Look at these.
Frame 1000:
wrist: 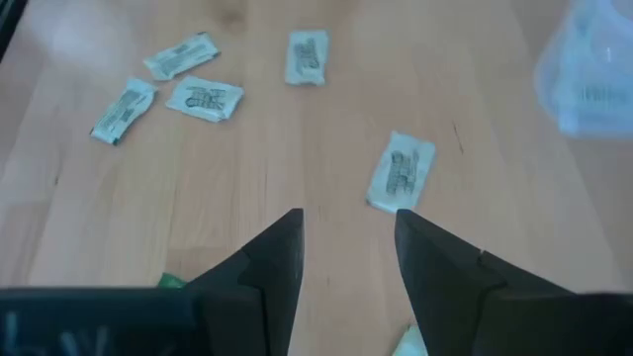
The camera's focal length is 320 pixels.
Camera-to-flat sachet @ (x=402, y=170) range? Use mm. 226
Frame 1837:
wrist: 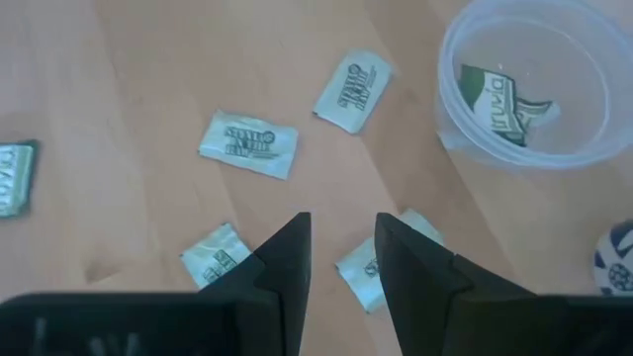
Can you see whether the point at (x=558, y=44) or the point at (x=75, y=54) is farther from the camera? point at (x=75, y=54)
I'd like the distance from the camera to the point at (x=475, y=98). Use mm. 209
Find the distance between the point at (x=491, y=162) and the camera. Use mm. 204
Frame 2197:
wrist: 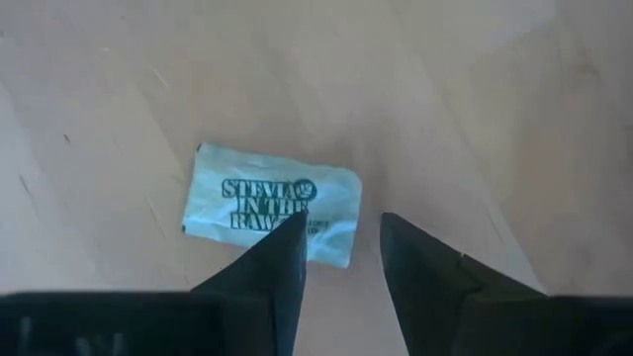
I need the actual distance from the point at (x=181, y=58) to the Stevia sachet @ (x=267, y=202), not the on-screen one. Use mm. 61
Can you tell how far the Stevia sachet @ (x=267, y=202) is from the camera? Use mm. 114
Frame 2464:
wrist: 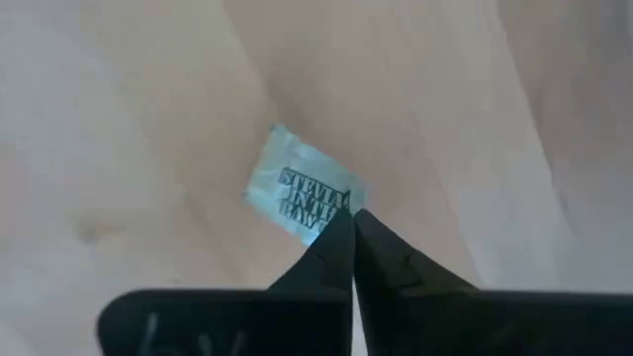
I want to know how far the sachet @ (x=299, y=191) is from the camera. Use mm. 127
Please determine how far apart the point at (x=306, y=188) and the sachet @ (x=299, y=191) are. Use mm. 3
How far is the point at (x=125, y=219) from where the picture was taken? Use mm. 124
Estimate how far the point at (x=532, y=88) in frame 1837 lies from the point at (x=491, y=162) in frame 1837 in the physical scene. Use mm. 61
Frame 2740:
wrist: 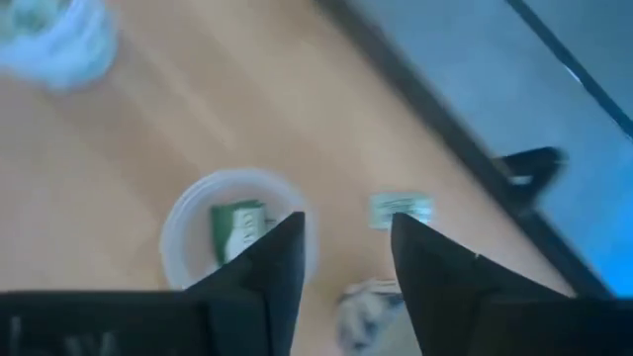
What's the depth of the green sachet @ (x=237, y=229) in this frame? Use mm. 260
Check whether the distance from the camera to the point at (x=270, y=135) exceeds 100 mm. Yes
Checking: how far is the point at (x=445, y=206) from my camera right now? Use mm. 306
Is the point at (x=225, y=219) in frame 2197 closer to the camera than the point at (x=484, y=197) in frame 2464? Yes
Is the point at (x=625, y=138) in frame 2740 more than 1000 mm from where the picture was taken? Yes
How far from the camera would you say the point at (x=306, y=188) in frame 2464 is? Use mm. 127
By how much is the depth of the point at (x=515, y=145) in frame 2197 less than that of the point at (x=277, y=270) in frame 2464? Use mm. 27
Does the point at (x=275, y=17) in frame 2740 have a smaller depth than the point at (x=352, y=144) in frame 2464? No
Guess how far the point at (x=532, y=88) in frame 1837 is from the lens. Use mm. 213
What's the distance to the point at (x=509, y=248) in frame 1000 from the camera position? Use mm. 200
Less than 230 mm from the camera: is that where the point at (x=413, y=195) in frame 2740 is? No
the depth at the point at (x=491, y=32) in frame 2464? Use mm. 122
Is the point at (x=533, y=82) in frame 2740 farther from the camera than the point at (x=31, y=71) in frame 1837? Yes
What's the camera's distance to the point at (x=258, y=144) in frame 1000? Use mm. 243
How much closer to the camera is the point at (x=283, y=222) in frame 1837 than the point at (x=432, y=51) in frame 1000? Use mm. 72
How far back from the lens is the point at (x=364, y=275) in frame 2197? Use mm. 112
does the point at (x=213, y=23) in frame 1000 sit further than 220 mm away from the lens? Yes
